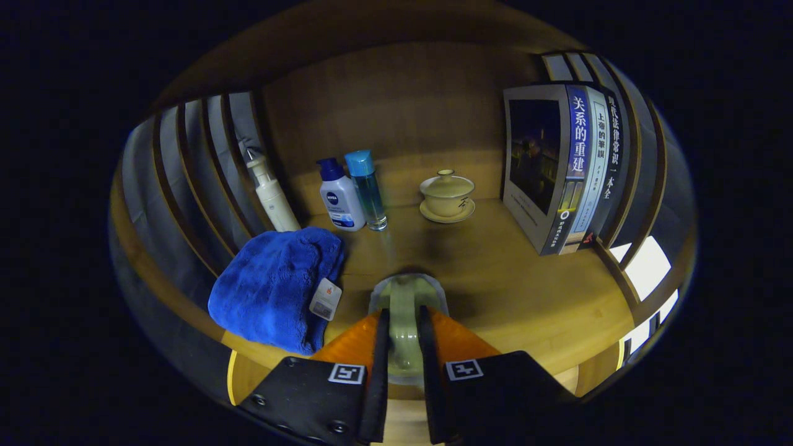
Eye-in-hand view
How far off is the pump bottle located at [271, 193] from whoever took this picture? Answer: Approximately 277 mm.
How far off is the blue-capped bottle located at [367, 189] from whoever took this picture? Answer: Approximately 277 mm.
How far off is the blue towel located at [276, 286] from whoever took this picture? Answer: Approximately 159 mm.
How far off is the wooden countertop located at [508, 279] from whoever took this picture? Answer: Approximately 206 mm.
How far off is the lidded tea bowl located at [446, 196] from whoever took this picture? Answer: Approximately 270 mm.
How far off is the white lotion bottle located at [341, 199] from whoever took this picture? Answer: Approximately 291 mm.
